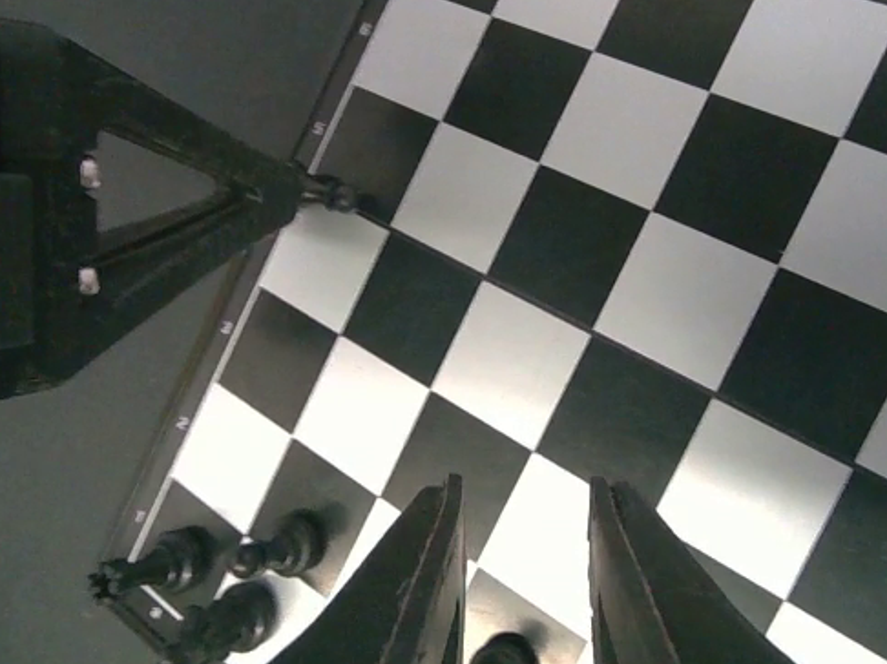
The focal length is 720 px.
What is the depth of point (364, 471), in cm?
18.8
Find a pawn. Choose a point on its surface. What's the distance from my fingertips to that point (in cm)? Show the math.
Where the fingertips would meet: at (526, 522), depth ~ 9.6 cm
Pawn: at (296, 546), depth ~ 18.8 cm
Ahead = object depth - fingertip depth = 18.8 - 9.6 = 9.2 cm
Right of the fingertips ~ -5.8 cm
Down from the fingertips ~ 3.9 cm
Total distance = sqrt(ahead**2 + right**2 + down**2) = sqrt(9.2**2 + (-5.8)**2 + 3.9**2) = 11.6 cm
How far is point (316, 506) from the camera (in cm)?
19.2
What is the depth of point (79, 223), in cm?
12.8
